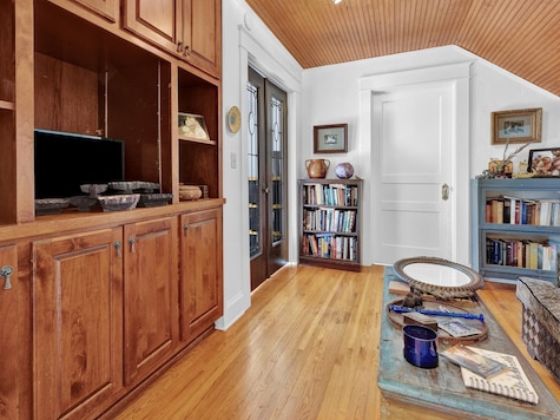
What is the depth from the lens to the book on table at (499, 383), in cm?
95.3
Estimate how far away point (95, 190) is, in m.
1.426
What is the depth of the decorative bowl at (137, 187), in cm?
161.3
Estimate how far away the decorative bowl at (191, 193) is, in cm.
194.1
